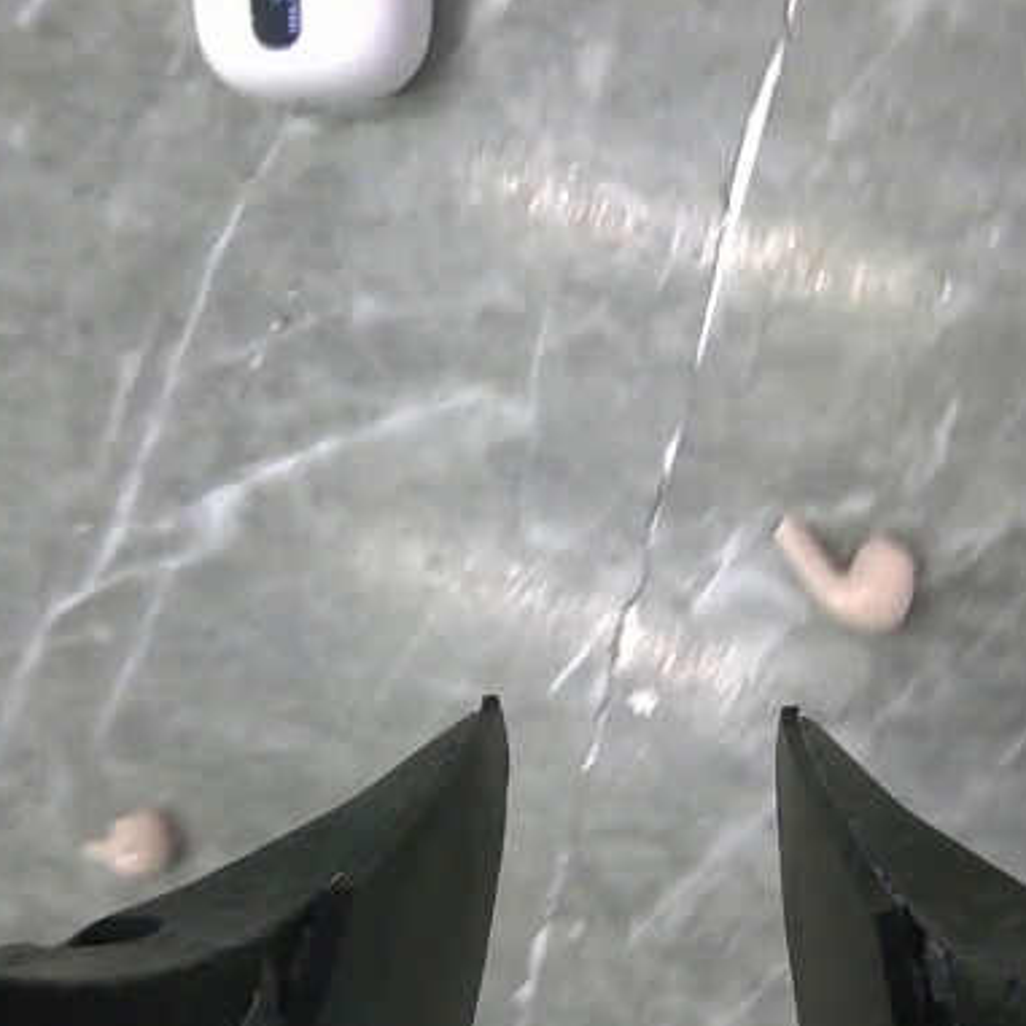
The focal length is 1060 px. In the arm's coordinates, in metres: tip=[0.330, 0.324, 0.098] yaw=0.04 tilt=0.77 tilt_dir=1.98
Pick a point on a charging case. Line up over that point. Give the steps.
Charging case: at (311, 36)
Spot straight below the gripper: (785, 631)
Error right in the image ≈ -0.095 m
Error up in the image ≈ 0.123 m
Image right, in the arm's axes = (cos(yaw), sin(yaw)) = (cos(0.04), sin(0.04)) = (0.999, 0.040)
Image up, in the arm's axes = (-sin(yaw), cos(yaw)) = (-0.040, 0.999)
Move = error right × image right + error up × image up = -0.095 × (0.999, 0.040) + 0.123 × (-0.040, 0.999) = (-0.100, 0.119) m
Goal = tip + move = (0.330, 0.324) + (-0.100, 0.119) = (0.230, 0.443) m
Distance to move = √((-0.100)² + 0.119²) = 0.155 m
Already lined up (within 0.02 m)? 0.155 ≥ 0.02, so no
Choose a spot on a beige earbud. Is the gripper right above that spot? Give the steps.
Beige earbud: at (865, 593)
Spot straight below the gripper: (785, 631)
Error right in the image ≈ 0.017 m
Error up in the image ≈ 0.009 m
Image right, in the arm's axes = (cos(yaw), sin(yaw)) = (cos(0.04), sin(0.04)) = (0.999, 0.040)
Image up, in the arm's axes = (-sin(yaw), cos(yaw)) = (-0.040, 0.999)
Move = error right × image right + error up × image up = 0.017 × (0.999, 0.040) + 0.009 × (-0.040, 0.999) = (0.017, 0.010) m
Goal = tip + move = (0.330, 0.324) + (0.017, 0.010) = (0.347, 0.334) m
Distance to move = √(0.017² + 0.010²) = 0.01972 m
Lined up (within 0.02 m)? 0.01972 < 0.02, so yes
